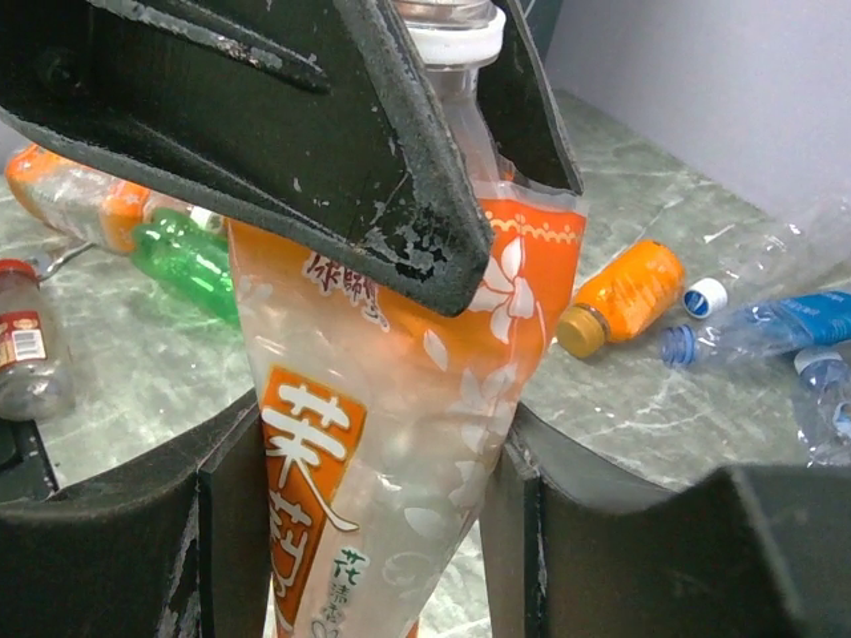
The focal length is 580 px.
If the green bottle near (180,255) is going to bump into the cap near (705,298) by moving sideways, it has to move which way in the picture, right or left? right
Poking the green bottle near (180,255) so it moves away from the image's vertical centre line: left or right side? right
